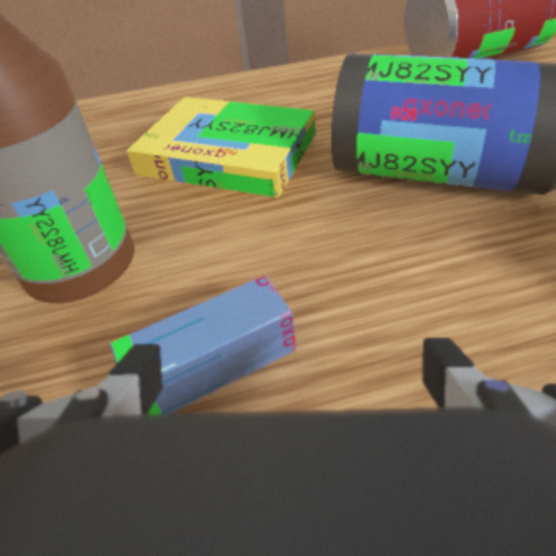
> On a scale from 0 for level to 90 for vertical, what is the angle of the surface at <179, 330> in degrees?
0 degrees
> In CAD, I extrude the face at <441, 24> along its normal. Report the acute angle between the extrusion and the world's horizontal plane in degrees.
0 degrees
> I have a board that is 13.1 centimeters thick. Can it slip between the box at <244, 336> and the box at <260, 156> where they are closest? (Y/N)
N
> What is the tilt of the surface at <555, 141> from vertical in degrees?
21 degrees
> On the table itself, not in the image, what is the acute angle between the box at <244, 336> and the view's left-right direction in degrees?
27 degrees
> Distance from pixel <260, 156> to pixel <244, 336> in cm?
13.7 centimeters
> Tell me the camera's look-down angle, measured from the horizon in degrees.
47 degrees
